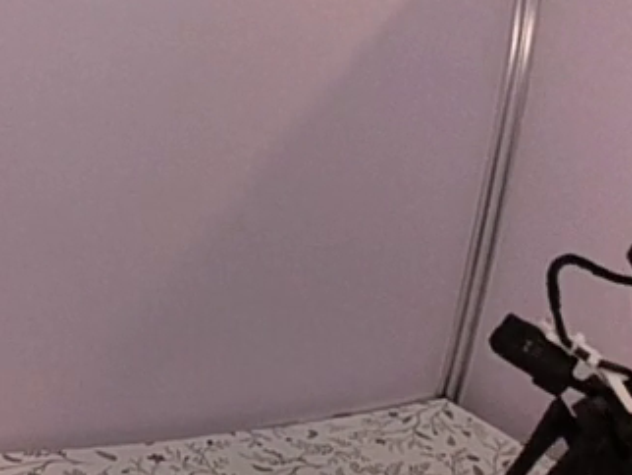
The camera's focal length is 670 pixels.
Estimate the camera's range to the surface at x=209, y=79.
About 0.705m
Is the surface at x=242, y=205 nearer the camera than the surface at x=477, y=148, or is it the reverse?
The surface at x=242, y=205
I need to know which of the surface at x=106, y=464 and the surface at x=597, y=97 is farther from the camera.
The surface at x=597, y=97
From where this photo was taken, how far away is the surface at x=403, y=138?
About 0.892m
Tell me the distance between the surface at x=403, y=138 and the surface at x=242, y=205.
About 0.256m
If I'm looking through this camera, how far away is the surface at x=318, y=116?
About 0.803m
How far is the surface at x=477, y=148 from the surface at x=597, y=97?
About 0.198m
